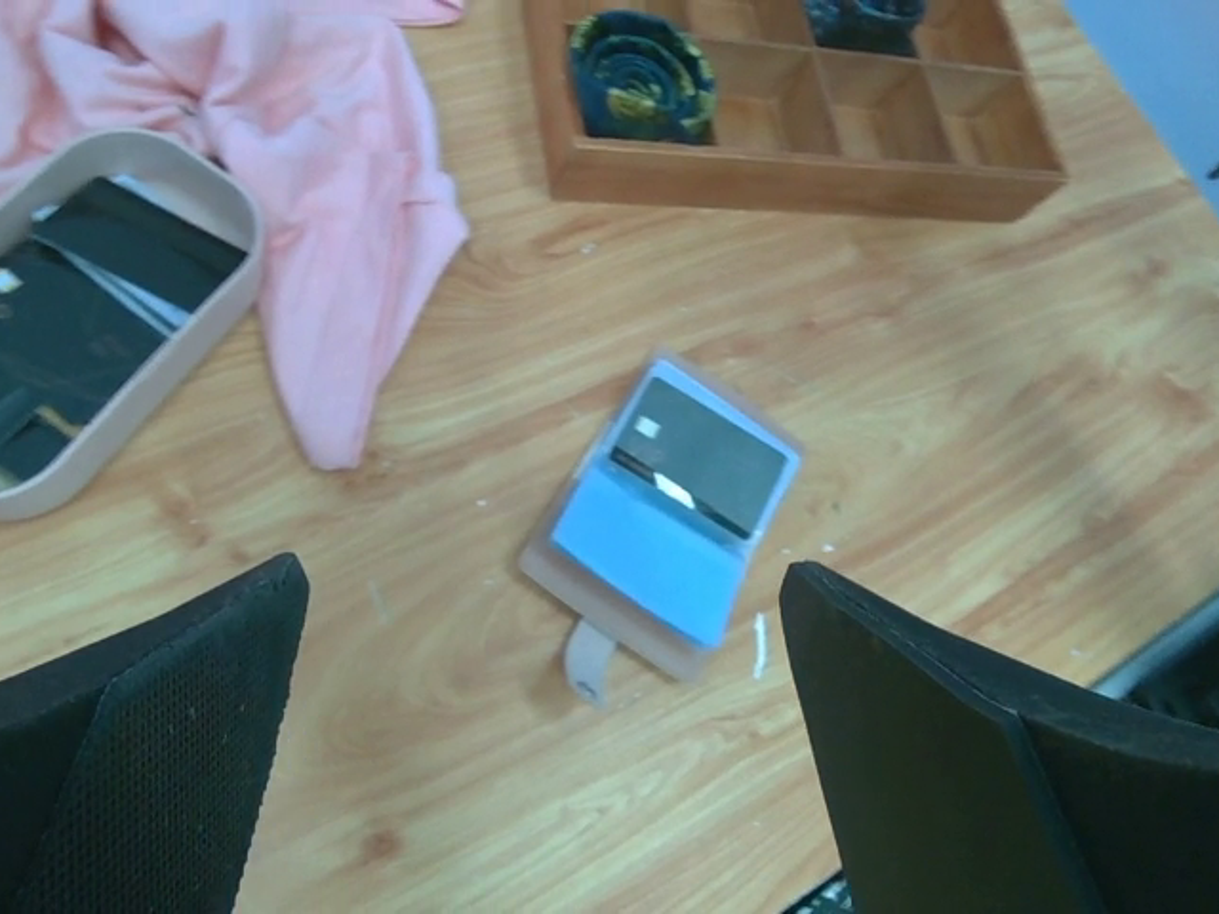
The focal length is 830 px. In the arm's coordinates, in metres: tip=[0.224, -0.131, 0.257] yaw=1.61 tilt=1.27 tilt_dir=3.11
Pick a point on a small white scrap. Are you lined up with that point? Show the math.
Small white scrap: pixel (759, 671)
Spot straight below the gripper: (418, 703)
Error right in the image ≈ 0.171 m
Error up in the image ≈ 0.024 m
Image right, in the arm's axes = (cos(yaw), sin(yaw)) = (cos(1.61), sin(1.61)) = (-0.039, 0.999)
Image up, in the arm's axes = (-sin(yaw), cos(yaw)) = (-0.999, -0.039)
Move = error right × image right + error up × image up = 0.171 × (-0.039, 0.999) + 0.024 × (-0.999, -0.039) = (-0.031, 0.170) m
Goal = tip + move = (0.224, -0.131) + (-0.031, 0.170) = (0.193, 0.039) m
Distance to move = √((-0.031)² + 0.170²) = 0.173 m
Lined up (within 0.02 m)? 0.173 ≥ 0.02, so no
